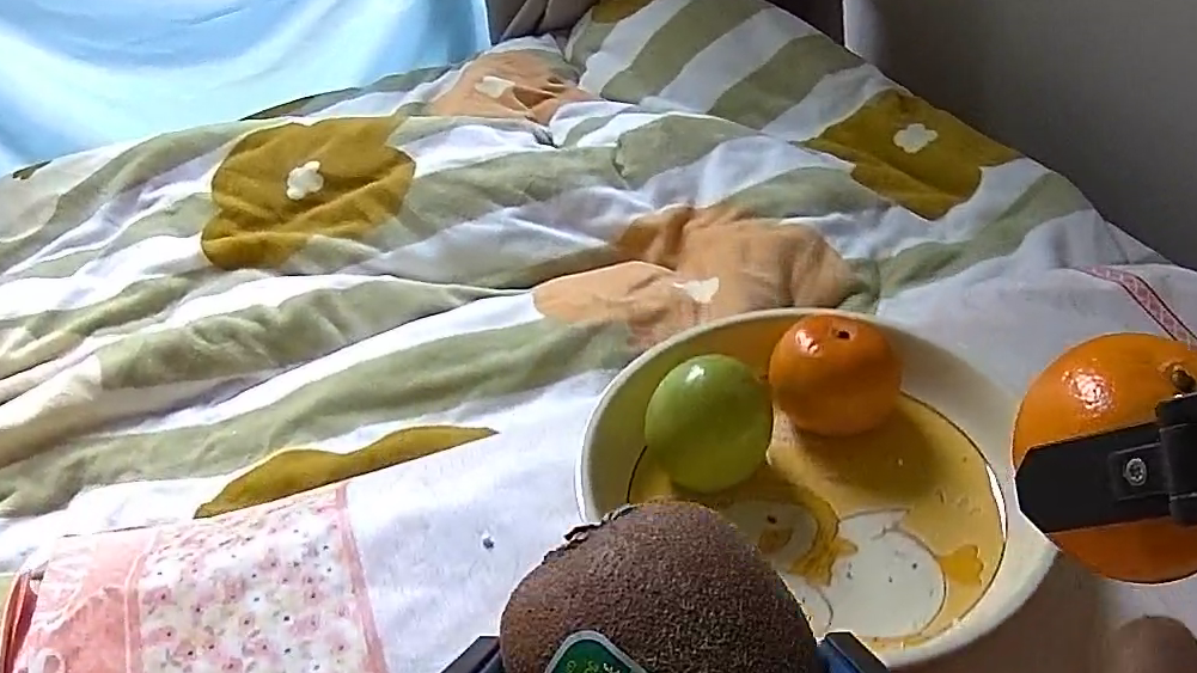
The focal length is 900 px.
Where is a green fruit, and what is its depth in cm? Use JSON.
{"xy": [710, 414], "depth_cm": 35.9}
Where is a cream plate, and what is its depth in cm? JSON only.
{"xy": [896, 532], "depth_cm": 36.3}
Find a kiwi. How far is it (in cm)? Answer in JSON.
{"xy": [664, 661], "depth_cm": 12.5}
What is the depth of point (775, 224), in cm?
84.2
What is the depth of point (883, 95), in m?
1.04
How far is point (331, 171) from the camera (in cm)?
90.5
